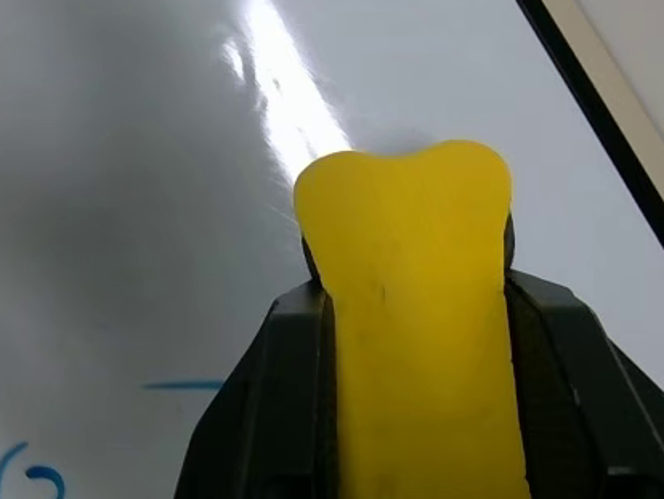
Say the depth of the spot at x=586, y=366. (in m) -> 0.071
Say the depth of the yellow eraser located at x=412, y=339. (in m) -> 0.088
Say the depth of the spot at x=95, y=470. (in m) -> 0.115
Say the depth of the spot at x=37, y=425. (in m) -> 0.117
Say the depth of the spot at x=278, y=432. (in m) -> 0.066
